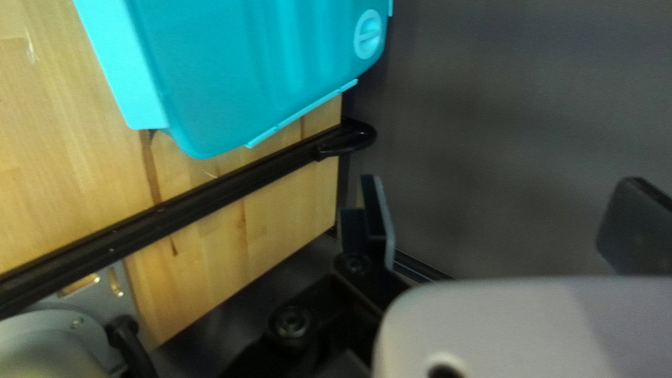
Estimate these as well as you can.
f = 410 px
camera to the spot at (166,267) distance pls
(in m) Answer in JSON.
=> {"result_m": 0.37}
camera to the spot at (18,166) distance pls
(in m) Answer in JSON.
=> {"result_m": 0.25}
camera to the spot at (44,283) distance pls
(in m) Answer in JSON.
=> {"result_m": 0.27}
